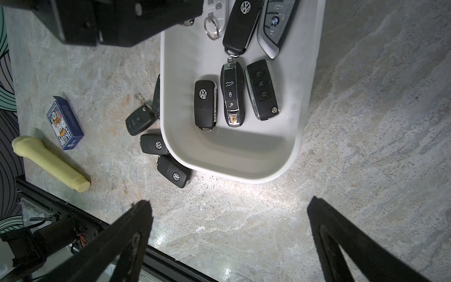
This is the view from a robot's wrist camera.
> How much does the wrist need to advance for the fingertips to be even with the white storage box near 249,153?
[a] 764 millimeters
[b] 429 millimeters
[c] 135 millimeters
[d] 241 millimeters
c
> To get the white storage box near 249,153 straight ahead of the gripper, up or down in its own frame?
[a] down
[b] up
a
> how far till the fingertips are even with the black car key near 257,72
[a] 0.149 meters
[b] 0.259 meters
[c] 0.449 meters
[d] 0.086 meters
a
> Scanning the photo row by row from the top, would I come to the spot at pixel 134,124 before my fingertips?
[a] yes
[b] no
a
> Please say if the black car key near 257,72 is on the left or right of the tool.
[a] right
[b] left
a
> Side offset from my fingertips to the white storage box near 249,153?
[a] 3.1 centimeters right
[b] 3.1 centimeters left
a
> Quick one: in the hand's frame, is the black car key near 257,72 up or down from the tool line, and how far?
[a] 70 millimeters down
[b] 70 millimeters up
b
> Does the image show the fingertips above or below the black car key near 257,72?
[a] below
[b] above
a
